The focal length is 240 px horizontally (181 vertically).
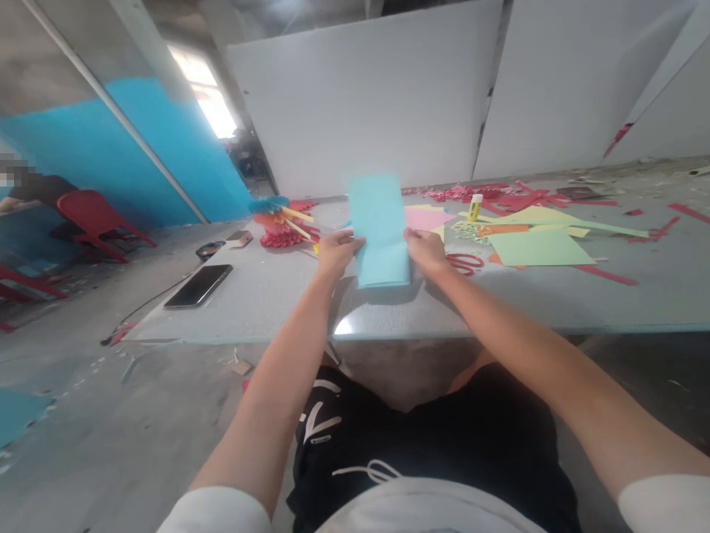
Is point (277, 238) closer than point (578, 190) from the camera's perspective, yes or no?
Yes

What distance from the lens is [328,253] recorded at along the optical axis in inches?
15.91

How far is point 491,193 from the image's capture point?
82.0cm

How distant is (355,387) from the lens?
0.632 meters

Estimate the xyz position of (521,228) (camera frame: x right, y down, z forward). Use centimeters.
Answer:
(40.2, -12.2, 57.4)

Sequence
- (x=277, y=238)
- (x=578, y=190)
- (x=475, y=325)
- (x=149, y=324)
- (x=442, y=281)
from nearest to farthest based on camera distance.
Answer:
(x=475, y=325) → (x=442, y=281) → (x=149, y=324) → (x=277, y=238) → (x=578, y=190)

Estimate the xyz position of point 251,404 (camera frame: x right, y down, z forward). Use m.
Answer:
(-0.113, 0.199, 0.255)

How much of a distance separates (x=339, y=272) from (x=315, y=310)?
96mm

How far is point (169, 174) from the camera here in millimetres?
3007

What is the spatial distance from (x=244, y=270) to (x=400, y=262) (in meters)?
0.385

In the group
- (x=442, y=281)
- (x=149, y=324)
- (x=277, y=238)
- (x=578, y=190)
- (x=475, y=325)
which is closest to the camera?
(x=475, y=325)

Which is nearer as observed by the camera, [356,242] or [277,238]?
[356,242]

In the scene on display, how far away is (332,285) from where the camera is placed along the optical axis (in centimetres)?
38.3

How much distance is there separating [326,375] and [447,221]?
64.8cm

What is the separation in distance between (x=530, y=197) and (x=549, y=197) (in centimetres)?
4.8

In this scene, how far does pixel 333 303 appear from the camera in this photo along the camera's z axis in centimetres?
42.4

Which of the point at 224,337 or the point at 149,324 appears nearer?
the point at 224,337

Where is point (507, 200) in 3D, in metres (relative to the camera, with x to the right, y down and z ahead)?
(0.485, -0.281, 0.757)

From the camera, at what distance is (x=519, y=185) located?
0.875 meters

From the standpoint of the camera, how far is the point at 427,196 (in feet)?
2.945

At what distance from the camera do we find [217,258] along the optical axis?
2.133 ft

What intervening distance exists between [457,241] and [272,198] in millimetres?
517

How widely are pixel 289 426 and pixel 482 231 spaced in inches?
24.42
